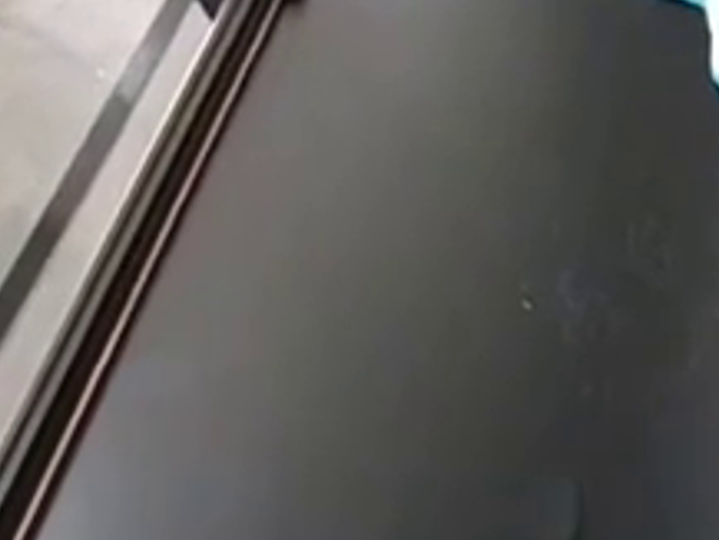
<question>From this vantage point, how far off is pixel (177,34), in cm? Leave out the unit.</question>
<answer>239.6</answer>
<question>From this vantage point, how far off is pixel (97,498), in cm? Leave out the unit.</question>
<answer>60.9</answer>
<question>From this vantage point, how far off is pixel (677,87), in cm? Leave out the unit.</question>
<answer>59.7</answer>
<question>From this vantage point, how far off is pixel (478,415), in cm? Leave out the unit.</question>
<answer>53.4</answer>
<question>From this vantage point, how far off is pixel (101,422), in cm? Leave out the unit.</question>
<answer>63.9</answer>
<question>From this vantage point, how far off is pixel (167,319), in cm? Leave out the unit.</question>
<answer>66.3</answer>
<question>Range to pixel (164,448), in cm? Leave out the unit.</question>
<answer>60.9</answer>
